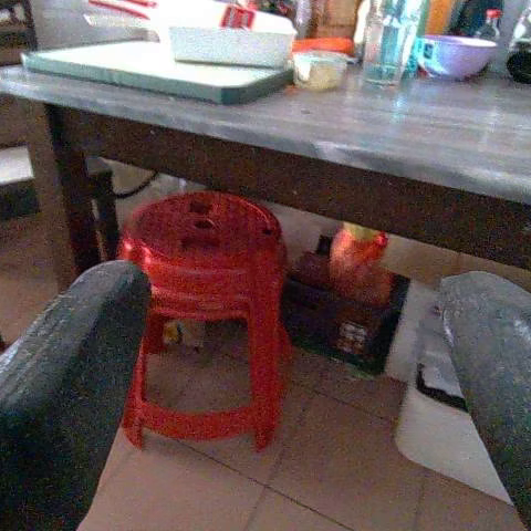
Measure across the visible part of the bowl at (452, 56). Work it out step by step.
True size ≈ 11.2 cm
Endpoints: (418, 54), (490, 60)
Apparent size = √((490 - 418)² + (60 - 54)²) = 72 px
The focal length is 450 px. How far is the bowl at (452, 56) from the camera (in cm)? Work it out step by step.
Distance = focal length × true size / apparent size = 450 × 11.2 / 72 = 70.0 cm
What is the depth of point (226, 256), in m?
0.697
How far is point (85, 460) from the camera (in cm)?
6.9
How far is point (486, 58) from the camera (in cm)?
72.1
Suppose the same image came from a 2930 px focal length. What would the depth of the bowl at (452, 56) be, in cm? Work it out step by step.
Distance = focal length × true size / apparent size = 2930 × 11.2 / 72 = 455.8 cm
